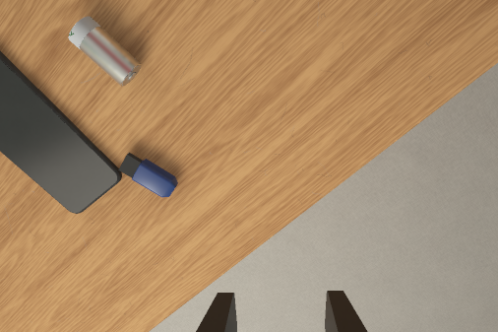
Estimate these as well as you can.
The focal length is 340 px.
In this image, the plug sits on the gripper's left.
The remaining forward travel before the fingers are even with the plug is 9.0 in.
In image space, the end effector points at the battery after moving up.
Straight-line range from the fingertips to the phone: 13.0 in.
